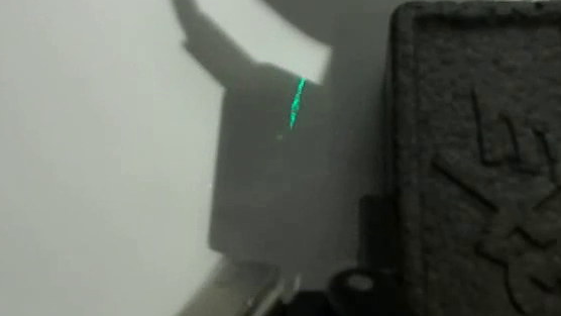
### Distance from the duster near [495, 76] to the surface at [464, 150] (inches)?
0.8 inches

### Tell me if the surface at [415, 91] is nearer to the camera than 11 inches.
Yes

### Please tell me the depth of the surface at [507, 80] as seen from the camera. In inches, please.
6.7 inches

